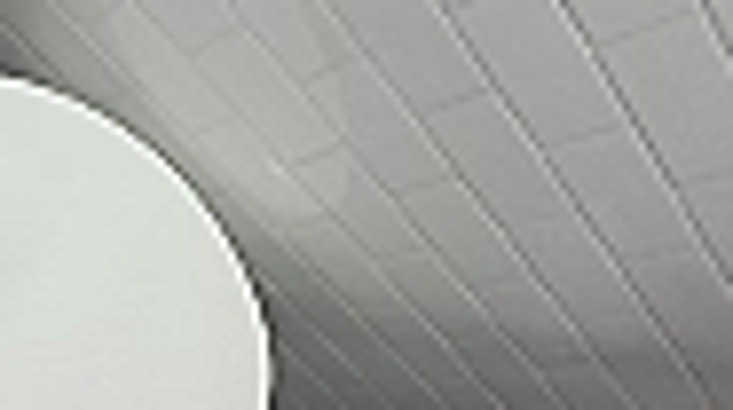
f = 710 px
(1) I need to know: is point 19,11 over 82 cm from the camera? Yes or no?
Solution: No
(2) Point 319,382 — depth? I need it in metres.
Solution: Its depth is about 1.018 m.
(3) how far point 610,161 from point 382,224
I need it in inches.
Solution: My estimate is 9.0 in.
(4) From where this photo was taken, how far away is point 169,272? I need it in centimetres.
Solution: It's roughly 71.2 cm from the lens.
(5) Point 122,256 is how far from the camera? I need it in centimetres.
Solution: 66.9 cm.
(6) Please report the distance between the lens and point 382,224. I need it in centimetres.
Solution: Somewhere near 71.7 cm.
